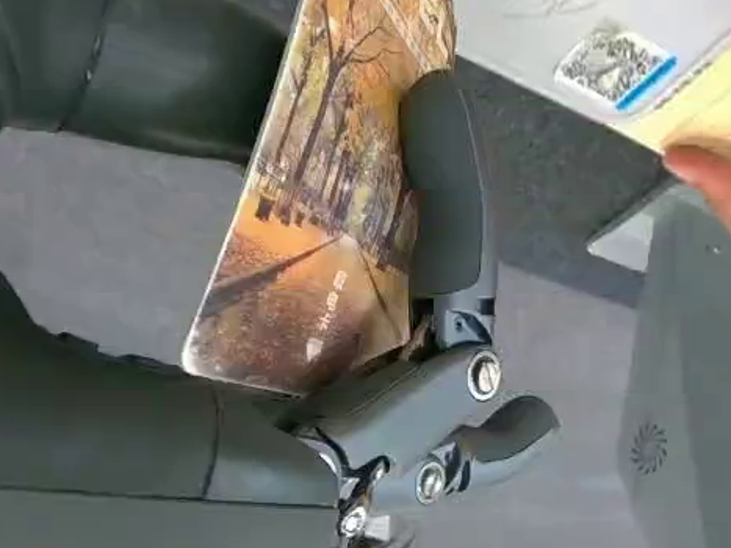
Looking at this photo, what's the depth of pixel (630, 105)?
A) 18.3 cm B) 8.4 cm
A) 18.3 cm
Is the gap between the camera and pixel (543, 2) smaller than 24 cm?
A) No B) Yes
B) Yes
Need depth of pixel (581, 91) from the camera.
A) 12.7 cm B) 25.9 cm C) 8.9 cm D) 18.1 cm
D) 18.1 cm
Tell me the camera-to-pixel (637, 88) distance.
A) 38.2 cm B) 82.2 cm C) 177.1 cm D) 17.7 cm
D) 17.7 cm
